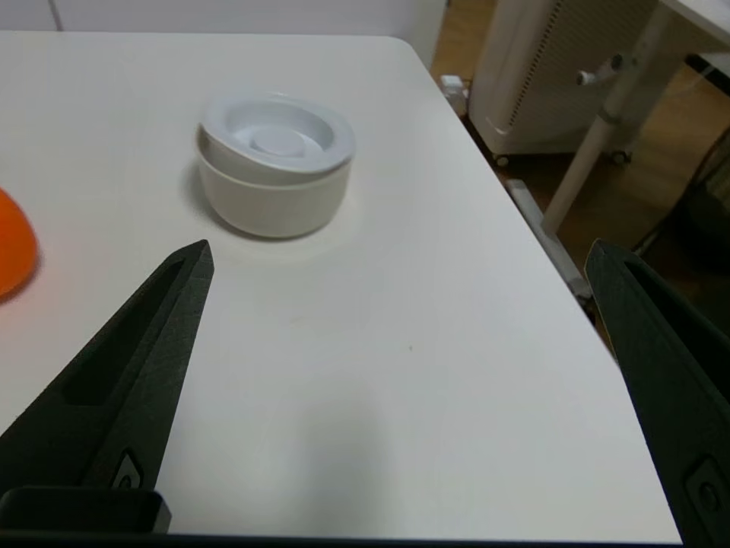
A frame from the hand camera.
<question>Is a disc visible? Yes or no?</question>
<answer>yes</answer>
<question>Can the camera see the bowl right now? Yes or no?</question>
<answer>yes</answer>
<question>which is deeper the spot at (714, 109) or the spot at (119, 232)</question>
<answer>the spot at (714, 109)</answer>
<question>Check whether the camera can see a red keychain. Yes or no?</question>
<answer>no</answer>
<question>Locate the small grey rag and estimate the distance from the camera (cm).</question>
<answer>not in view</answer>
